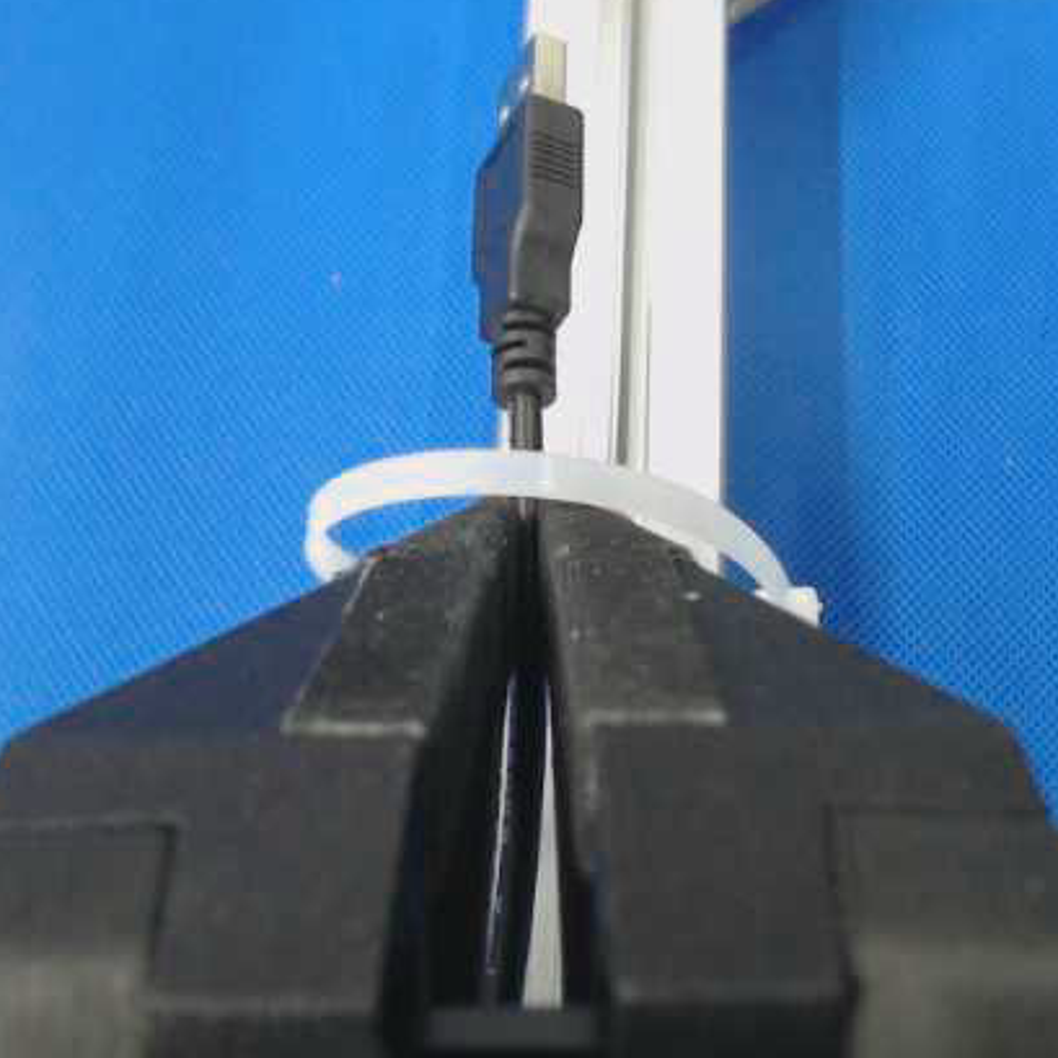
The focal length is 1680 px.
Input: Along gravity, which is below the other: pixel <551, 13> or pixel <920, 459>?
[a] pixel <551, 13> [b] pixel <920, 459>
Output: b
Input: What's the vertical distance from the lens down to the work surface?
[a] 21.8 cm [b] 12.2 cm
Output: a
